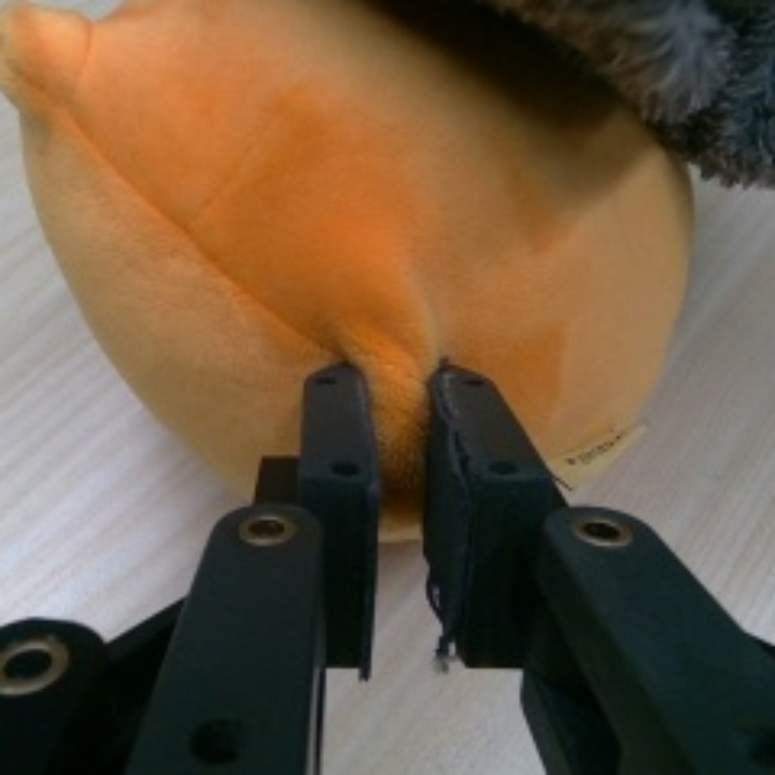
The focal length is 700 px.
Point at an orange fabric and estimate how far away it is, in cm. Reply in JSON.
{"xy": [340, 185], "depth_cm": 10.8}
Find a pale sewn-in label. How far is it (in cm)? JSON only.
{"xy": [582, 463], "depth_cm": 12.8}
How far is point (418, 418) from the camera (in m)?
0.10
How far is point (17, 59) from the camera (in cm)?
9.8
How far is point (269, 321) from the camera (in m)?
0.10
